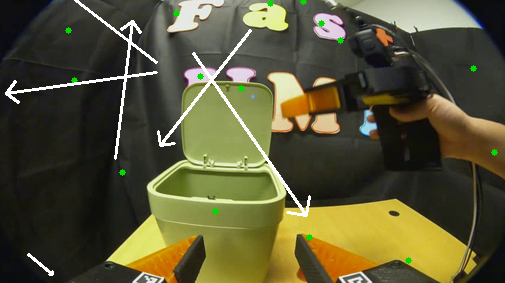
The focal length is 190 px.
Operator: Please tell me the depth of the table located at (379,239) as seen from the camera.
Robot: Approximately 39 cm.
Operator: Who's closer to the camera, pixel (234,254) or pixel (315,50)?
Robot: Pixel (234,254).
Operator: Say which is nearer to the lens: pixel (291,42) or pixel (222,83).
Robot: Pixel (222,83).
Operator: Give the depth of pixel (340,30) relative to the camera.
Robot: Approximately 71 cm.
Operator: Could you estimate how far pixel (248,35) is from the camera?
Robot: Approximately 71 cm.
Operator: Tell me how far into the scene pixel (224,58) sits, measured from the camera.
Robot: Approximately 72 cm.
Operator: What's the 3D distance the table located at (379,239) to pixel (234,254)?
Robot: Approximately 50 cm.
